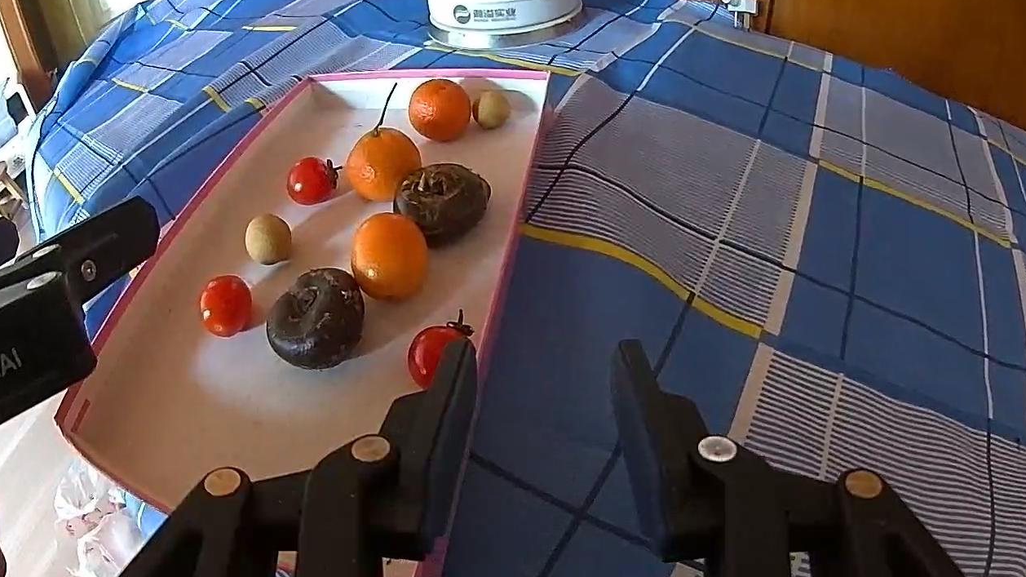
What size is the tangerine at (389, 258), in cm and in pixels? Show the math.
Real size ≈ 3.8 cm
Endpoints: (389, 212), (389, 299)
Size in the image = 299 - 212 = 87 px
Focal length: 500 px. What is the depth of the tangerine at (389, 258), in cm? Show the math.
Distance = focal length × real size / size in the image = 500 × 3.8 / 87 = 21.8 cm
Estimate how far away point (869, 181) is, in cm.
28.5
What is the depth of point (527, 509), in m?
0.151
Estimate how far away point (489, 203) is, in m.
0.264
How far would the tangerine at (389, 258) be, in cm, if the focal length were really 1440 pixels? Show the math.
Distance = focal length × real size / size in the image = 1440 × 3.8 / 87 = 62.9 cm
